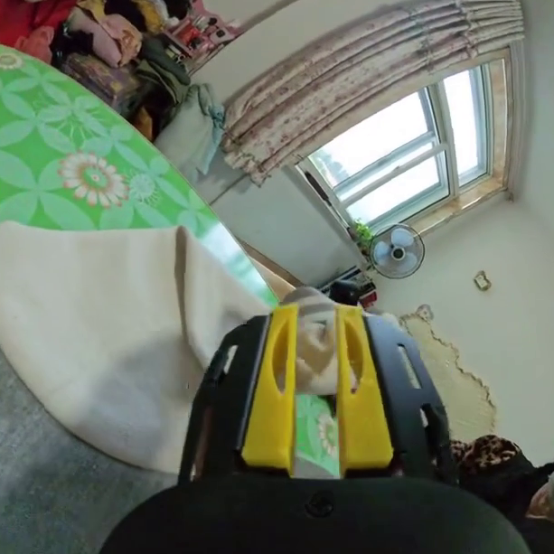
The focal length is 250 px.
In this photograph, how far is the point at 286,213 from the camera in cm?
237.8

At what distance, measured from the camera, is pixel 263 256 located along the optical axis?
274.1 cm

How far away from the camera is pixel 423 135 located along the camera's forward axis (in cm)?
233.8

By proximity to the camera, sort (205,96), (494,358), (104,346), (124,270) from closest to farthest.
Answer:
(104,346) < (124,270) < (205,96) < (494,358)

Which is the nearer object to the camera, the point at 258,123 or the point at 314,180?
the point at 258,123

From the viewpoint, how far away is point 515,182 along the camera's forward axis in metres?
2.343

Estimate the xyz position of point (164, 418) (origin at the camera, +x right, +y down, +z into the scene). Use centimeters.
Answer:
(-7.7, 9.0, 14.2)

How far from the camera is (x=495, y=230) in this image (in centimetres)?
260.4

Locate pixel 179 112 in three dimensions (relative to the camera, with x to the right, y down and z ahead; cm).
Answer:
(-54.2, -89.4, 118.5)

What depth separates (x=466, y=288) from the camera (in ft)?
8.733

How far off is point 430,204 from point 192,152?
300.0 cm

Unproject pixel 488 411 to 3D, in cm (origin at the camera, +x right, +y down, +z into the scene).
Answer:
(231.8, 142.9, 189.2)

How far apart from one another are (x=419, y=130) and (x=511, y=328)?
100.74 inches

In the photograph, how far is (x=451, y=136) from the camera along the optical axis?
211.4cm

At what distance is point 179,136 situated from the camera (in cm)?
119.5

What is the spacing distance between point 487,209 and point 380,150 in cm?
186.0

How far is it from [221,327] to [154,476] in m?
0.153

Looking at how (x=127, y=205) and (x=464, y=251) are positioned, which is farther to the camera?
(x=464, y=251)

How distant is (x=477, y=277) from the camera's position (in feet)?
8.595

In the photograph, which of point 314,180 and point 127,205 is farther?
point 314,180

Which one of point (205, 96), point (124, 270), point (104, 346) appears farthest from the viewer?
point (205, 96)

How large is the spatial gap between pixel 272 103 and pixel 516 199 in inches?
139.40

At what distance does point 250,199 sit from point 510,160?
3.174m
